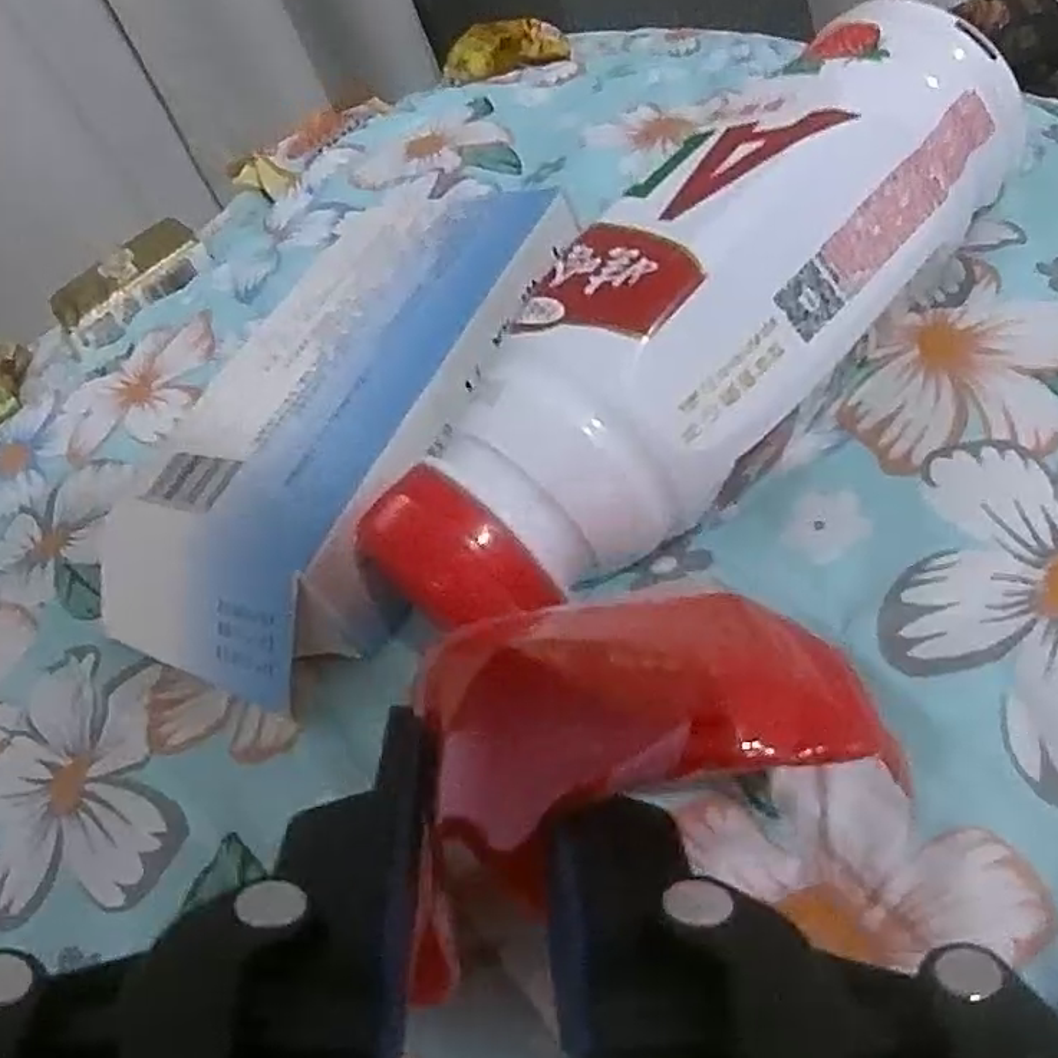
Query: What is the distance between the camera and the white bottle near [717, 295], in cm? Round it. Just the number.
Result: 15
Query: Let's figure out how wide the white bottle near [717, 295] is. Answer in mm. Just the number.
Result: 53
